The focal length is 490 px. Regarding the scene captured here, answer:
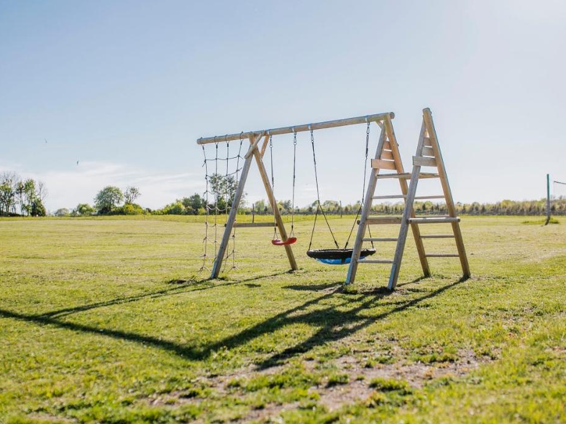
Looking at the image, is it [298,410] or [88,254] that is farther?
[88,254]

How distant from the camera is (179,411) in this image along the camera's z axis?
3987 millimetres

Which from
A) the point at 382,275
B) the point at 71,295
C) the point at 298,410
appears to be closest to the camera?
the point at 298,410

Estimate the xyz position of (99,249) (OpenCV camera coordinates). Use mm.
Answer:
(-7496, 1559, 20444)

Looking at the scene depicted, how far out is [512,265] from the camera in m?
12.9

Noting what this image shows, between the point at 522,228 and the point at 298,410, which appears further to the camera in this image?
the point at 522,228

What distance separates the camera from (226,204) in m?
13.0

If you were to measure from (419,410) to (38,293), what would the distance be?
28.2ft

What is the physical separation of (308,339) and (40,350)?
318cm

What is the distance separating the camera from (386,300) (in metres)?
8.54

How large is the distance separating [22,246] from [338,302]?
1844 cm

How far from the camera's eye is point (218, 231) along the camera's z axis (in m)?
30.2

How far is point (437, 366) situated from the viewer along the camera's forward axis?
4871 mm

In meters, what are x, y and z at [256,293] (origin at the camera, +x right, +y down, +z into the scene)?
(-0.50, 1.57, 9.47)

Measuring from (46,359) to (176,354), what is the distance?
55.6 inches

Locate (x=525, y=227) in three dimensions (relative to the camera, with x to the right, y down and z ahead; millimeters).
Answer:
(17262, 1080, 34166)

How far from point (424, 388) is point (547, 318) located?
3.57 m

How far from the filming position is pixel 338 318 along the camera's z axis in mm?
7157

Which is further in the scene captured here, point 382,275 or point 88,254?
point 88,254

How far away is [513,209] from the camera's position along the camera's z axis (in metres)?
58.3

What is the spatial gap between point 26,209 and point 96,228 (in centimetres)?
5225

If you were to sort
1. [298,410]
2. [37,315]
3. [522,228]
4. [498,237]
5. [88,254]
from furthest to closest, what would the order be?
[522,228]
[498,237]
[88,254]
[37,315]
[298,410]

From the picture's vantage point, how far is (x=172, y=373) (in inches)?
193
